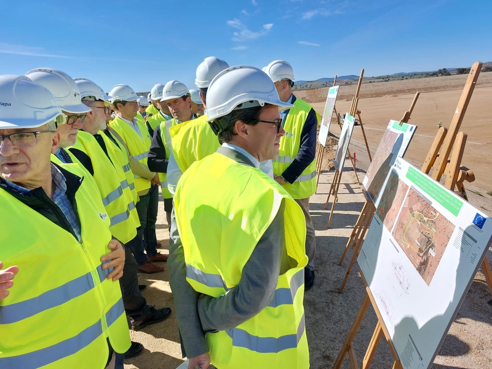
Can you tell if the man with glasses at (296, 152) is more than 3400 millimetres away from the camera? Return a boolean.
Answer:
false
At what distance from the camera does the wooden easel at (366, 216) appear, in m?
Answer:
About 2.631 metres from the camera.
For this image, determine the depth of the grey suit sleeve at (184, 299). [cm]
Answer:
Around 122.2 centimetres.
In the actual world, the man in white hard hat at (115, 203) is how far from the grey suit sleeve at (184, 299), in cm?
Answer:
roughly 103.1 centimetres
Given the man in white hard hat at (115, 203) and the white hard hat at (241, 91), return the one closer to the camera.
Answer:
Going with the white hard hat.
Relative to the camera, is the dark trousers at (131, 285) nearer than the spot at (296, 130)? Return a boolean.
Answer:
true
